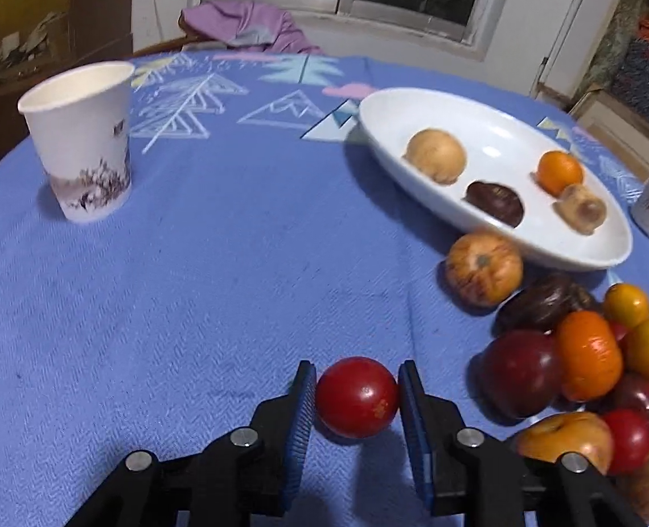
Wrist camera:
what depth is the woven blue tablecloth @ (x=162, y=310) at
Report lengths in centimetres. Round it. About 15 cm
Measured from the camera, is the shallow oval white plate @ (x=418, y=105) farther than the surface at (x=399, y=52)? No
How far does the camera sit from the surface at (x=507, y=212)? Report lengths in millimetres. About 201 mm
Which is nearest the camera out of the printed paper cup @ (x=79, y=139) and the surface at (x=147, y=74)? The printed paper cup @ (x=79, y=139)
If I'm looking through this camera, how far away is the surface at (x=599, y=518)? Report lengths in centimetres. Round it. About 4 cm
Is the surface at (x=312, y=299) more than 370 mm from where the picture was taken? No
